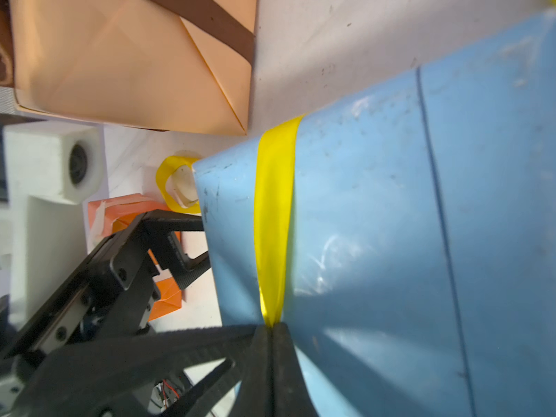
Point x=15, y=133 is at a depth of 8.4 cm.
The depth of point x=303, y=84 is 16.6 cm.
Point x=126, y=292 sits 14.1 cm from the camera.
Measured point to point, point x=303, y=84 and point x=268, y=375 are 16.2 cm apart.
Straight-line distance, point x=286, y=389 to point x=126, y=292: 12.2 cm.
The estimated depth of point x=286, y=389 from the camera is 6.4 cm.
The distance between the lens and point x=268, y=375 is 7.0 cm.
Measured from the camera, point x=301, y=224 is 8.4 cm away.
